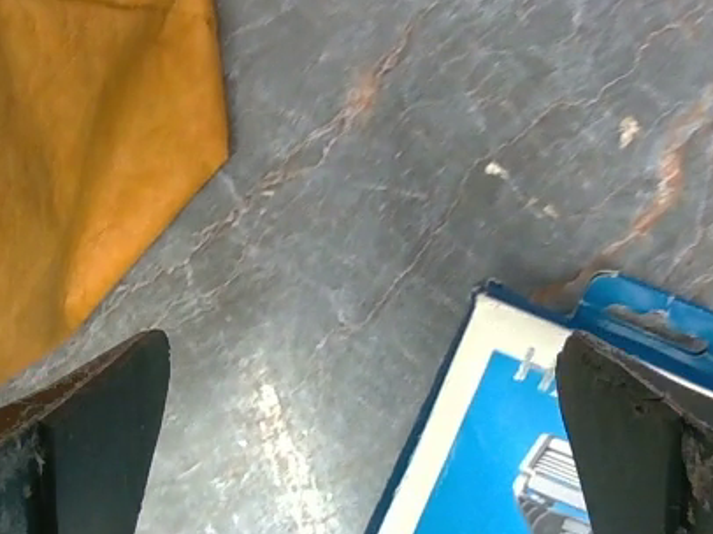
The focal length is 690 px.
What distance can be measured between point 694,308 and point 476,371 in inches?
2.91

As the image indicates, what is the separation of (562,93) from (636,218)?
52 millimetres

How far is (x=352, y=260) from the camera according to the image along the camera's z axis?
260 millimetres

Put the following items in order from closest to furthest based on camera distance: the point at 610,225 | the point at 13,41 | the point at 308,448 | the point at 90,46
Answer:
the point at 13,41, the point at 90,46, the point at 610,225, the point at 308,448

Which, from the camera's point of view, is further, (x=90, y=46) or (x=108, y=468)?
(x=90, y=46)

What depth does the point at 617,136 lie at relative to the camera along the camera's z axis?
0.241 meters

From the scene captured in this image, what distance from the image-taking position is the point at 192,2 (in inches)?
9.91

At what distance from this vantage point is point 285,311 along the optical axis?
0.266 metres

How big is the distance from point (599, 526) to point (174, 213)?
194mm

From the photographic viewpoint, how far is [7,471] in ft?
0.280

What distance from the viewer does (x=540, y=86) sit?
0.246 metres

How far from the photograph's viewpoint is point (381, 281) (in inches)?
10.16

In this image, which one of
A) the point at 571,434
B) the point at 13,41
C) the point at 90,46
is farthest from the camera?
the point at 90,46

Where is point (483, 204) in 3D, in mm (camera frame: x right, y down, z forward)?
(47, -23, 250)

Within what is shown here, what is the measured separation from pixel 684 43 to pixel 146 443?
21.7 cm

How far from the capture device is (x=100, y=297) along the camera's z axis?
0.269 m

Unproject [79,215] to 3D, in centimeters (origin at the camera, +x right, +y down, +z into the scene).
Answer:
(-9.9, -1.8, 24.7)

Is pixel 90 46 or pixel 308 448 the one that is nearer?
pixel 90 46

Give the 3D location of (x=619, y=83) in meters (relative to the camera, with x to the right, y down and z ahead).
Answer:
(0.093, -0.065, 0.241)

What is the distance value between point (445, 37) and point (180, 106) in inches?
3.97

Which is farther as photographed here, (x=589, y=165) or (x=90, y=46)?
(x=589, y=165)

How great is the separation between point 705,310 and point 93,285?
219mm

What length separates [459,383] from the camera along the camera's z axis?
223 mm
